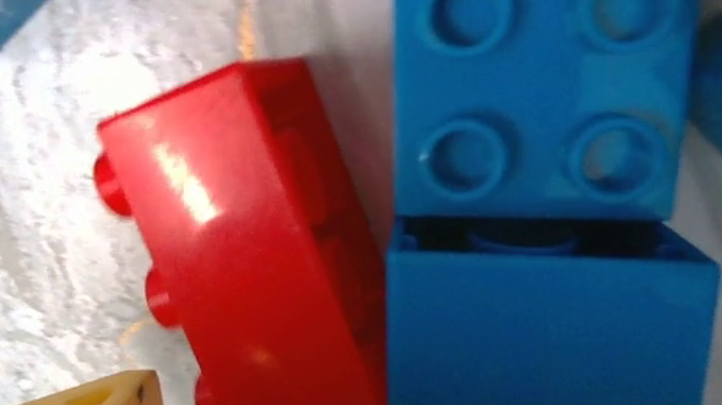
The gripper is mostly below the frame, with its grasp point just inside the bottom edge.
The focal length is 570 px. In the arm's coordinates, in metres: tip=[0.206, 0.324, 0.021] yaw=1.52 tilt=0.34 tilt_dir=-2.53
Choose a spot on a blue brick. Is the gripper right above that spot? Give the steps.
Blue brick: pixel (547, 22)
Where the gripper would land: (302, 393)
Gap right in the image ≈ 0.032 m
Gap up in the image ≈ 0.057 m
Image right, in the arm's axes = (cos(yaw), sin(yaw)) = (cos(1.52), sin(1.52)) = (0.051, 0.999)
Image up, in the arm's axes = (-sin(yaw), cos(yaw)) = (-0.999, 0.051)
Move = gap right × image right + gap up × image up = 0.032 × (0.051, 0.999) + 0.057 × (-0.999, 0.051) = (-0.055, 0.035) m
Target = tip + move = (0.206, 0.324) + (-0.055, 0.035) = (0.151, 0.359) m
Distance to move = √((-0.055)² + 0.035²) = 0.065 m
Lined up (within 0.02 m)? 0.065 ≥ 0.02, so no
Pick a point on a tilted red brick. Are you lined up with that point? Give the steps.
Tilted red brick: pixel (265, 310)
Where the gripper would land: (302, 393)
Gap right in the image ≈ 0.001 m
Gap up in the image ≈ 0.023 m
Image right, in the arm's axes = (cos(yaw), sin(yaw)) = (cos(1.52), sin(1.52)) = (0.051, 0.999)
Image up, in the arm's axes = (-sin(yaw), cos(yaw)) = (-0.999, 0.051)
Move = gap right × image right + gap up × image up = 0.001 × (0.051, 0.999) + 0.023 × (-0.999, 0.051) = (-0.023, 0.002) m
Target = tip + move = (0.206, 0.324) + (-0.023, 0.002) = (0.183, 0.326) m
Distance to move = √((-0.023)² + 0.002²) = 0.023 m
Lined up (within 0.02 m)? 0.023 ≥ 0.02, so no
